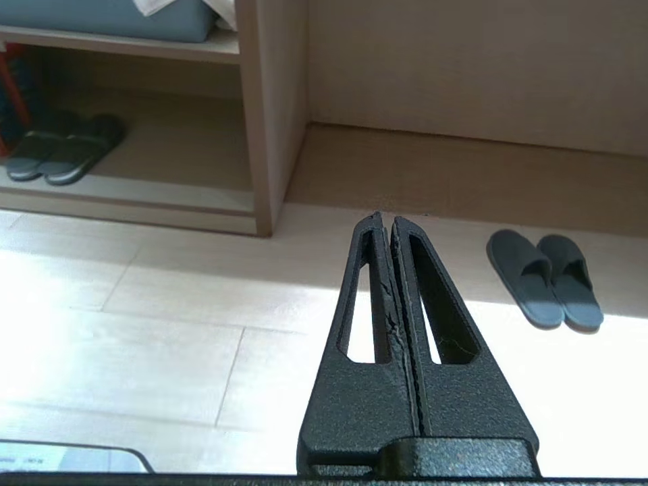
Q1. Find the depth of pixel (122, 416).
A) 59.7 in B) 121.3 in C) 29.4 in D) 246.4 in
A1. C) 29.4 in

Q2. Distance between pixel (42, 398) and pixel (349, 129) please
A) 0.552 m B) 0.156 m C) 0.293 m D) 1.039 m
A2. D) 1.039 m

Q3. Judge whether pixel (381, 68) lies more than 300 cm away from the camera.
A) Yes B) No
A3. B) No

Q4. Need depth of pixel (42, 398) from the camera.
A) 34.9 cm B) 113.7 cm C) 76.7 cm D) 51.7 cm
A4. C) 76.7 cm

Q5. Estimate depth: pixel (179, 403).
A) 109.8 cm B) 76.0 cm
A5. B) 76.0 cm

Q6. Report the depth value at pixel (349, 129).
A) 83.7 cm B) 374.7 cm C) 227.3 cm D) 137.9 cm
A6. D) 137.9 cm

